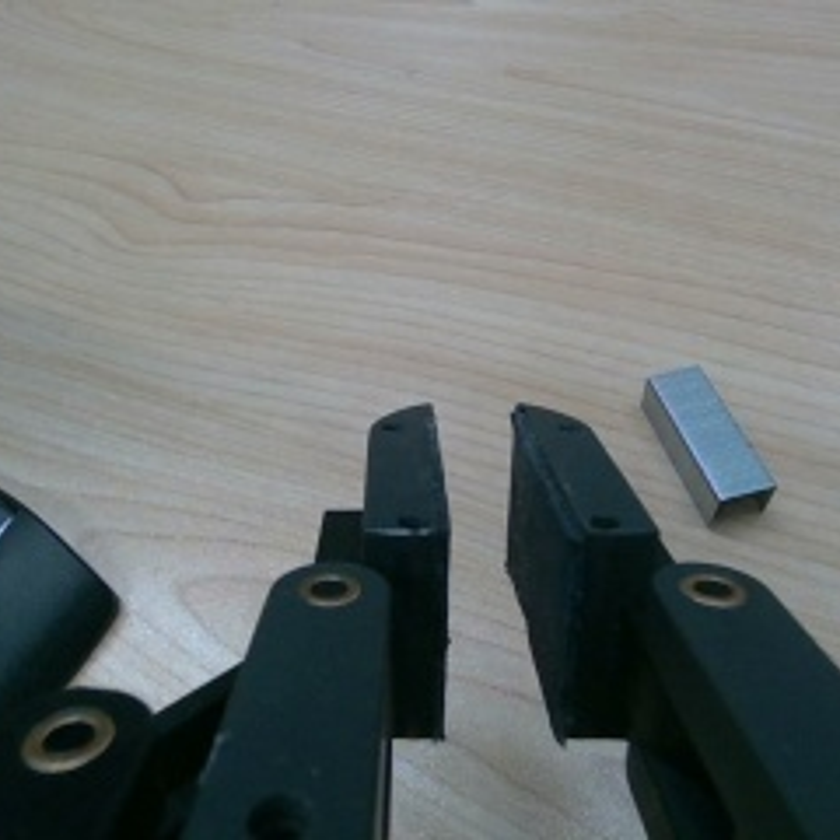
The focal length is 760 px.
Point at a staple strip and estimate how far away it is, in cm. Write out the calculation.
Pixel: (708, 439)
Endpoints: (673, 462), (736, 424)
Span in the image = √((736 - 673)² + (462 - 424)²) = 74 px
Real span ≈ 1.5 cm
Distance = focal length × real span / span in the image = 760 × 1.5 / 74 = 15.4 cm
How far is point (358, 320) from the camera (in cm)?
20.6
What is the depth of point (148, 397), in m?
0.20
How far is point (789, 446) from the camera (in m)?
0.17
